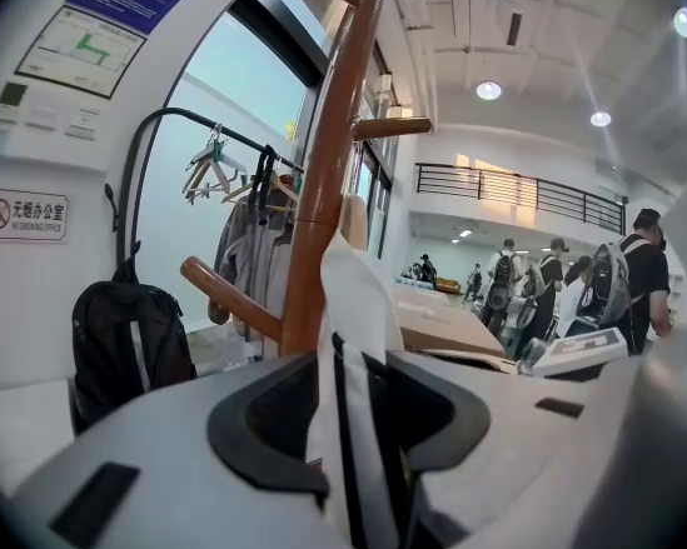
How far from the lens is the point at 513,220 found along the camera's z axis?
3385 millimetres

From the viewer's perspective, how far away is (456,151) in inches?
149.75

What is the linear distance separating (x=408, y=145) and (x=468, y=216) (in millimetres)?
2227

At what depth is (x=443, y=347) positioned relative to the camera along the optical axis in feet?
1.372

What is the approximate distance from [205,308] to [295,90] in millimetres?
1544

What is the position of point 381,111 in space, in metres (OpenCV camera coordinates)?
(0.594, -2.609, 2.392)

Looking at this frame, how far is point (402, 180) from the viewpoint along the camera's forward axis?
3.337m

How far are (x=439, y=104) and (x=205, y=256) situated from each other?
580.5 centimetres

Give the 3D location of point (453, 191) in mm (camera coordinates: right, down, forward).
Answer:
(2712, -2013, 3985)

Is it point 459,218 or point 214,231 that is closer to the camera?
point 214,231

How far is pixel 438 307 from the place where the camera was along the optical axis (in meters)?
0.683

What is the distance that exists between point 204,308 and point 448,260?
5945 mm

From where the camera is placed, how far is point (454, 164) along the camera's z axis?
3.864m

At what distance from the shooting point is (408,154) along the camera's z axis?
3.259 meters

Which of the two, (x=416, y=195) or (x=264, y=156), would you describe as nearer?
(x=264, y=156)

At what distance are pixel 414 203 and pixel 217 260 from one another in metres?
4.565

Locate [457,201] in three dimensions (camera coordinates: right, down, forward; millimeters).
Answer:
(2780, -1750, 3979)

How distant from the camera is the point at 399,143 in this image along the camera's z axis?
3233mm

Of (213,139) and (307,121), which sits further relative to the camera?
(307,121)

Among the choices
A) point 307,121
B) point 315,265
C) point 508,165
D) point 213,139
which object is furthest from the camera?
point 508,165

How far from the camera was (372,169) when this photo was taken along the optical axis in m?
2.439

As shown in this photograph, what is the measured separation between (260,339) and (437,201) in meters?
4.766

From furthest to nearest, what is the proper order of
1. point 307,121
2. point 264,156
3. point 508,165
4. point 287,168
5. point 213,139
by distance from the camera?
point 508,165, point 307,121, point 287,168, point 264,156, point 213,139
